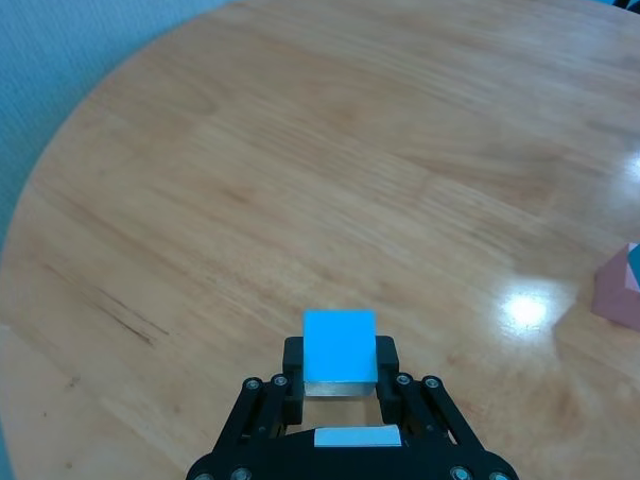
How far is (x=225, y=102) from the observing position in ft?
1.070

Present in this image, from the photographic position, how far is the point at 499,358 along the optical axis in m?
0.214

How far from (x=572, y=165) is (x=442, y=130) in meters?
0.093

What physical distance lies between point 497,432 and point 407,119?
0.220m

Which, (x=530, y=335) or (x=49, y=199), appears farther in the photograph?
(x=49, y=199)

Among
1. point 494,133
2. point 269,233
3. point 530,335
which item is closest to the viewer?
point 530,335

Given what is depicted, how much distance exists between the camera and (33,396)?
0.651 ft

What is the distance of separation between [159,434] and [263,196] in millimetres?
148

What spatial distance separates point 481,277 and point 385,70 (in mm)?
203

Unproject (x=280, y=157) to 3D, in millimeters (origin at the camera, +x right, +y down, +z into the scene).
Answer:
(-28, -58, 293)

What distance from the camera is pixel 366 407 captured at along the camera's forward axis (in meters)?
0.198

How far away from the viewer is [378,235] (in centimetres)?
25.6

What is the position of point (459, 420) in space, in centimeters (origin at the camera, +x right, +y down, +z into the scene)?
(4.3, 5.6, 12.9)

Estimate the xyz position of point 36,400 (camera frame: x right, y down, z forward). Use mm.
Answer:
(-137, 78, 198)

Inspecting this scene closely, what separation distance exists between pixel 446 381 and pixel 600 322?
9.5cm

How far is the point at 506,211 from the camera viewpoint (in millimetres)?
268

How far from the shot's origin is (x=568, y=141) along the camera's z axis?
306 mm

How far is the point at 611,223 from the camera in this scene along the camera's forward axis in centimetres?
26.4

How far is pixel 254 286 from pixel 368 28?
0.932 feet

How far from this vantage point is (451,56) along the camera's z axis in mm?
364

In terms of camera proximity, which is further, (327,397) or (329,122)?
(329,122)

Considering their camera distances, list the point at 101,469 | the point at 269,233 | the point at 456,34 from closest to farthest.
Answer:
the point at 101,469
the point at 269,233
the point at 456,34
